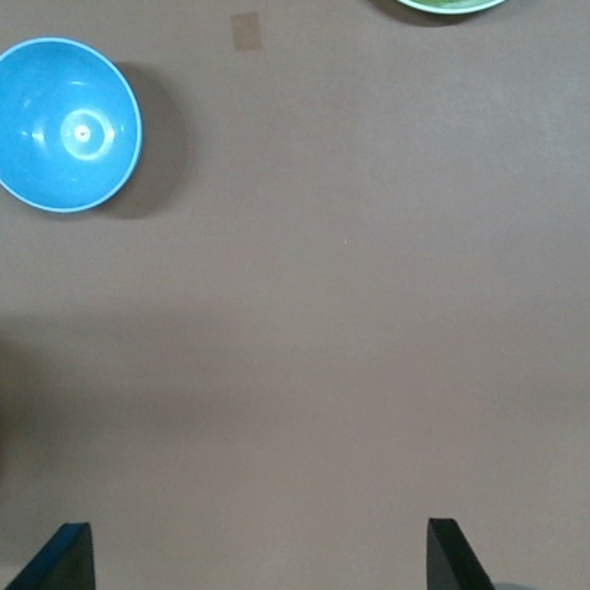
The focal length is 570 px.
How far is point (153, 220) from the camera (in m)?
0.514
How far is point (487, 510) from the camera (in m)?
0.569
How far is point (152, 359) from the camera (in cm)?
53.9
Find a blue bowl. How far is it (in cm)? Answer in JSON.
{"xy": [56, 111], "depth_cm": 48.0}
